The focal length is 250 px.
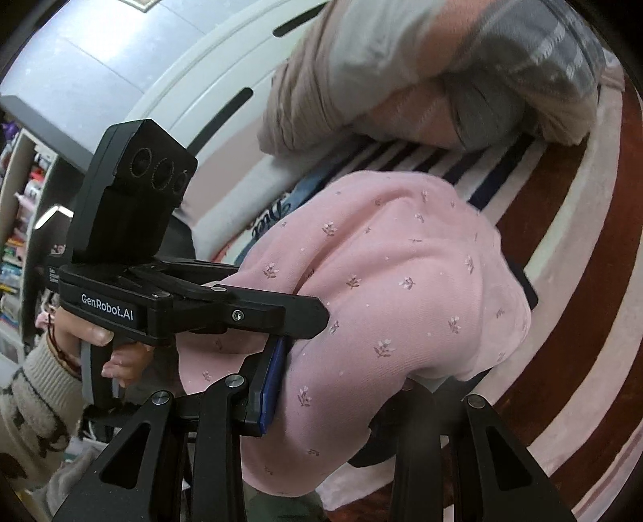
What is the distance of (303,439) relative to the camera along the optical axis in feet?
0.239

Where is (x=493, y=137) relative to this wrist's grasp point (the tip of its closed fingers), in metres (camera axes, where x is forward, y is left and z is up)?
(0.120, -0.258, 0.235)

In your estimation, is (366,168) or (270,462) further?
(366,168)

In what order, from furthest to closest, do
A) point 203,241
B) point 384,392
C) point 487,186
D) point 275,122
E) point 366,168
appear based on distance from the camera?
point 203,241
point 366,168
point 275,122
point 487,186
point 384,392

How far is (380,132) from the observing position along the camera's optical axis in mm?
402

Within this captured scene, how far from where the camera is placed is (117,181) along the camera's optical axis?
9.6cm

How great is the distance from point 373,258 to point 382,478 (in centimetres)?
28.0

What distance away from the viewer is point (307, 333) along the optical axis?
90 mm

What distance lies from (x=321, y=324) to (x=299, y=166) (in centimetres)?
61.0

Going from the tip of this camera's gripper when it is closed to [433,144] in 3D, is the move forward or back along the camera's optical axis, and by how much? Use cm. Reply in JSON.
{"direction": "forward", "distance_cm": 19.7}

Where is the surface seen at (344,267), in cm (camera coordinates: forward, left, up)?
(9.3, -1.1, 0.2)

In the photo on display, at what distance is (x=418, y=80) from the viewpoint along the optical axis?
22.4 cm

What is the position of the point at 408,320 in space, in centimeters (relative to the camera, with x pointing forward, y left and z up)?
(6.9, -2.7, -1.4)

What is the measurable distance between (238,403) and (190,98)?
1.073 metres

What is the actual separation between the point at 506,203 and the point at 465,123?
0.131 m

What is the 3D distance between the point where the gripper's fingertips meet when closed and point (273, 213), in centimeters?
56.8

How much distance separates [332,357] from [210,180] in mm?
849

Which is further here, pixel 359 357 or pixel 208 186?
pixel 208 186

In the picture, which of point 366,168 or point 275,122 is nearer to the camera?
point 275,122

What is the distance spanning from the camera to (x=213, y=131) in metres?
0.805

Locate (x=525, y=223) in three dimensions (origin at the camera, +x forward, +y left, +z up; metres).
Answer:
(0.243, -0.287, 0.069)

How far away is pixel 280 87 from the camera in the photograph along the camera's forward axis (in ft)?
1.254

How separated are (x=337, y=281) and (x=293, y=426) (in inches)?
2.20

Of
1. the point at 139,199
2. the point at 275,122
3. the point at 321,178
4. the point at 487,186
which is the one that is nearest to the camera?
the point at 139,199

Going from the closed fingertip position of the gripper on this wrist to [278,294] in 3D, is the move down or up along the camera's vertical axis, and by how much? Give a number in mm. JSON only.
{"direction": "up", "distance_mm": 28}

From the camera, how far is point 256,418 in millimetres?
60

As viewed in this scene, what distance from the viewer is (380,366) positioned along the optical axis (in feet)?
0.222
